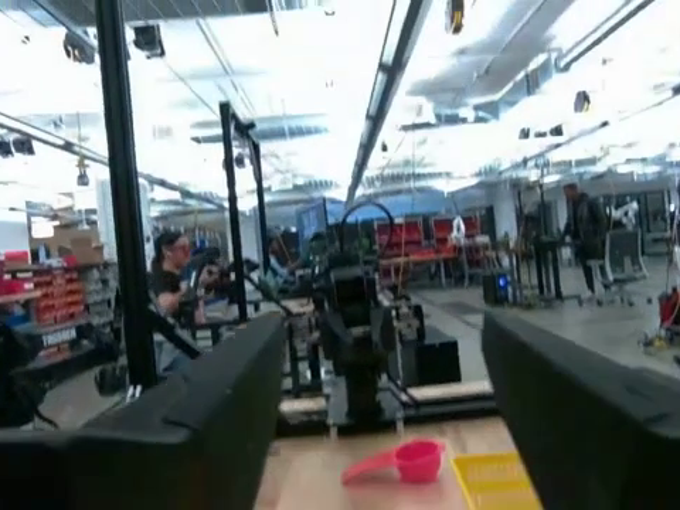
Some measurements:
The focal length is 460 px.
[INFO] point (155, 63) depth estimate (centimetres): 403.2
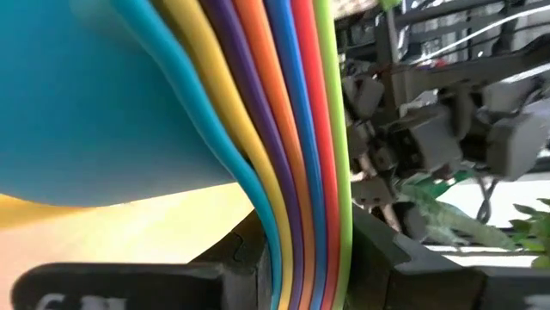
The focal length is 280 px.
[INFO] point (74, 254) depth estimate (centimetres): 12.7
